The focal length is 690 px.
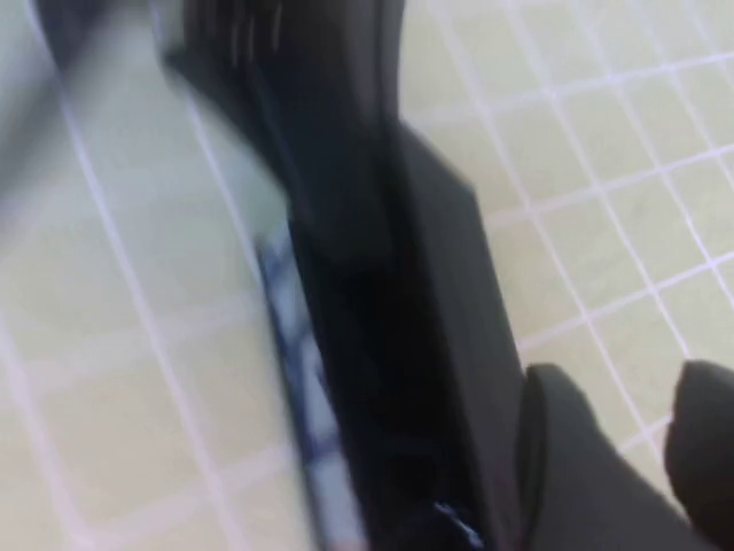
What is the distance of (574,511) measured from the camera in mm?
72

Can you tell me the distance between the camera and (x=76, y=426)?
20.4 cm

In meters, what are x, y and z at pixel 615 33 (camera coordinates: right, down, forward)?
(0.136, -0.139, 0.380)

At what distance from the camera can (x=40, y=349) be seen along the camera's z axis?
20.7 centimetres

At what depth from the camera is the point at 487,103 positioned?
1.079ft

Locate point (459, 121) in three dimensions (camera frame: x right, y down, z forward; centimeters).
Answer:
(4.3, -7.7, 31.9)

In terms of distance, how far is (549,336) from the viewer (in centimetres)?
27.7

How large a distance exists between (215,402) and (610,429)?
0.150 m

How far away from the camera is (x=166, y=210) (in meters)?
0.236

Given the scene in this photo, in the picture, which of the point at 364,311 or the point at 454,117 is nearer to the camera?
the point at 364,311

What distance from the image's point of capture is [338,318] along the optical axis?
0.203 m

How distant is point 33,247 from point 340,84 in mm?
114

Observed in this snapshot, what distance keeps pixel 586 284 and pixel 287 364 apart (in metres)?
0.139

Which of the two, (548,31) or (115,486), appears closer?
(115,486)

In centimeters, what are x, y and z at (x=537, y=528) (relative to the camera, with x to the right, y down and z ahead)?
(1.7, 2.3, 6.9)

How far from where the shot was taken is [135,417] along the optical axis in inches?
8.27

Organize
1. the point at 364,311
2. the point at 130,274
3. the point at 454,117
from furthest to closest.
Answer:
the point at 454,117 → the point at 130,274 → the point at 364,311

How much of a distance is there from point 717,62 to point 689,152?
0.256 feet

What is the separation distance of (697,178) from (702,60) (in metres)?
0.086

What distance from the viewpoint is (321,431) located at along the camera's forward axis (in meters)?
0.225

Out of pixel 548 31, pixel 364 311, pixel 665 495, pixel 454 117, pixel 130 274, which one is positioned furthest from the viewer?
pixel 548 31

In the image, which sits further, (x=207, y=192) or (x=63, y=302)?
(x=207, y=192)

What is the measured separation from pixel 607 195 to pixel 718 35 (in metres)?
0.163
